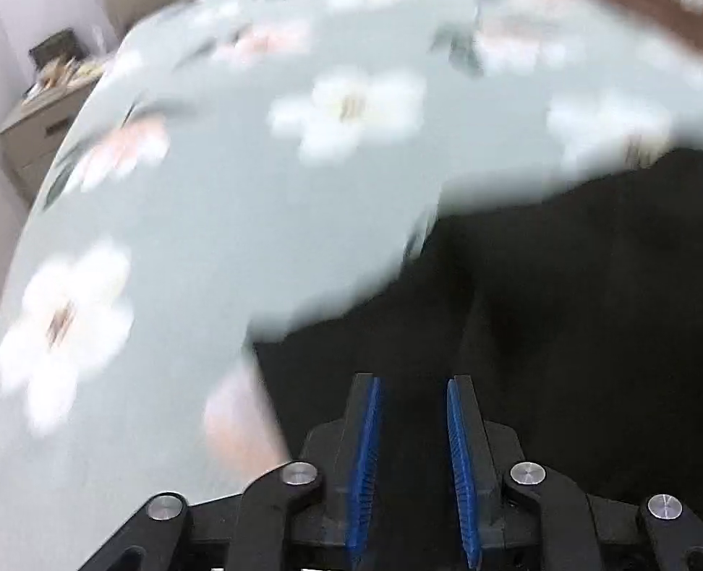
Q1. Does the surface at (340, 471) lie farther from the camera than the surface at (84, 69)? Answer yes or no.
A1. no

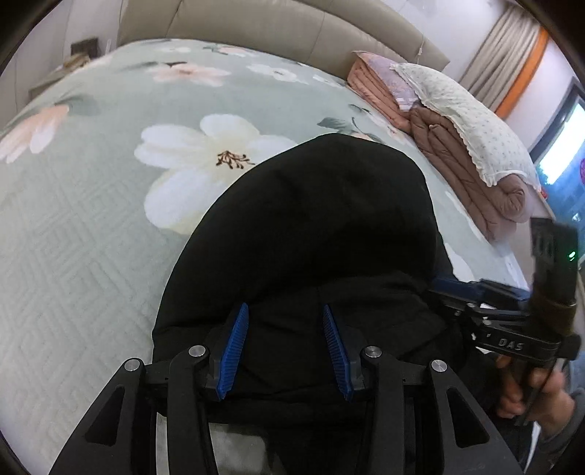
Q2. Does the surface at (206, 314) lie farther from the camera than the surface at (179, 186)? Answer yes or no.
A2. no

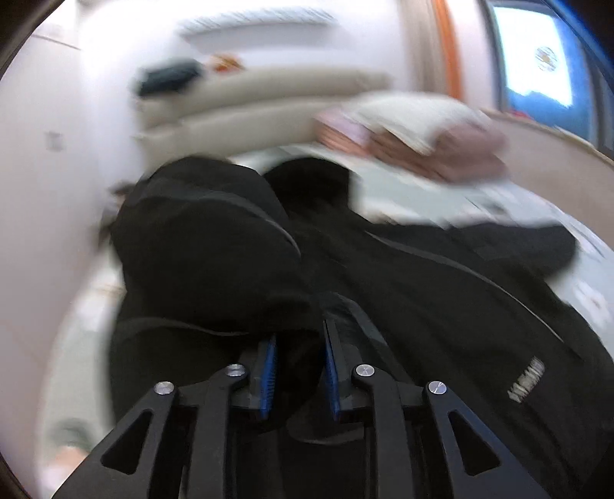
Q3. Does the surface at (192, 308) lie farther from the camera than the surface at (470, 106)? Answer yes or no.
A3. no

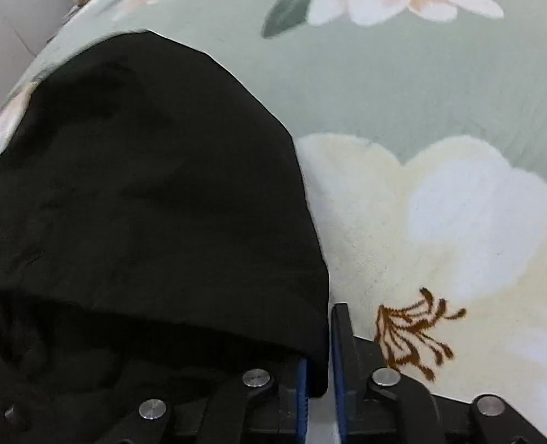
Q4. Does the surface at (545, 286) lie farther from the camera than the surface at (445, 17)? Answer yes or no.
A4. no

